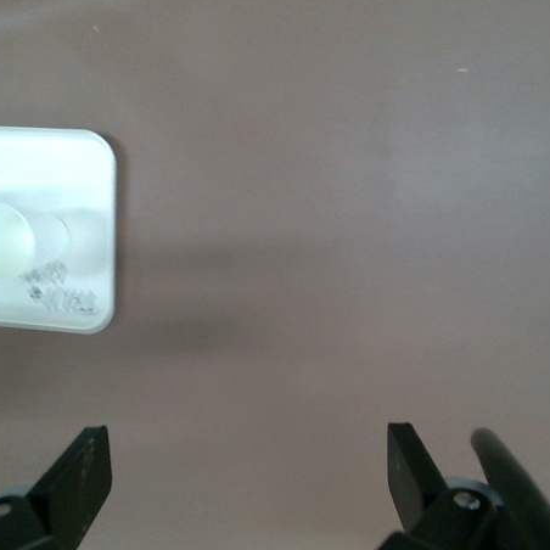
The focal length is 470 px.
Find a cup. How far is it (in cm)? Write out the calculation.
Pixel: (6, 242)
Edges: (14, 208), (14, 279)
Size in pixels = 279 − 208 = 71 px
True size ≈ 6.8 cm
Distance from the camera = focal length × true size / size in pixels = 470 × 6.8 / 71 = 45.0 cm
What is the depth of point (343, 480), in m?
0.519
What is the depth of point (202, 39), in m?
0.486
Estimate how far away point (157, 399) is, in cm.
53.5
